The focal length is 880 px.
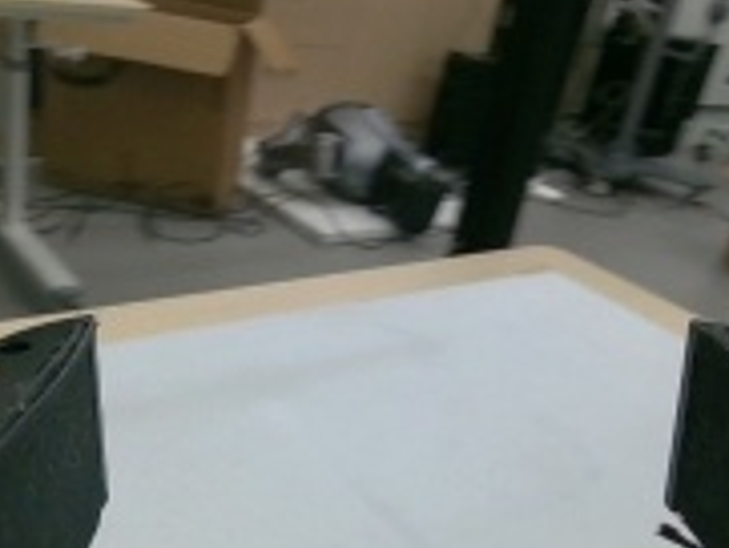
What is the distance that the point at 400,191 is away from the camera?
2.588 m

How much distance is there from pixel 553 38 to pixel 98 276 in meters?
1.128

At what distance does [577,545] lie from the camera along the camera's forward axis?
0.380 metres

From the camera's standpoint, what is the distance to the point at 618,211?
3254 mm

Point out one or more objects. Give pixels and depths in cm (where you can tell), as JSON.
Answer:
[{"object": "white gridded sheet", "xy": [336, 497], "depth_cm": 37.7}, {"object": "table", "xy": [296, 296]}]

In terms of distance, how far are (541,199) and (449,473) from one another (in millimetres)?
2883

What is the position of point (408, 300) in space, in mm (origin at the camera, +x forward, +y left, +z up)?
(593, -29, -18)

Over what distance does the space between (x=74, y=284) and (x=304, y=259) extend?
2.251 ft

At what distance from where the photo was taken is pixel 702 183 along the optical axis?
142.64 inches

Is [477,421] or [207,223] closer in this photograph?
[477,421]

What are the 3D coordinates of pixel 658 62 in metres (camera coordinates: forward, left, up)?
(3.783, -1.210, 0.869)

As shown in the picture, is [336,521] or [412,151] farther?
[412,151]

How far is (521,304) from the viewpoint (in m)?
0.622

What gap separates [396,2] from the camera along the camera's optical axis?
3173mm

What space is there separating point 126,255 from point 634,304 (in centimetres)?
163.2

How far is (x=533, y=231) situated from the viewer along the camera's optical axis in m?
2.848

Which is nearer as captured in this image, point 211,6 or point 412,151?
point 211,6

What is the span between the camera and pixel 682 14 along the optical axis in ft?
12.368
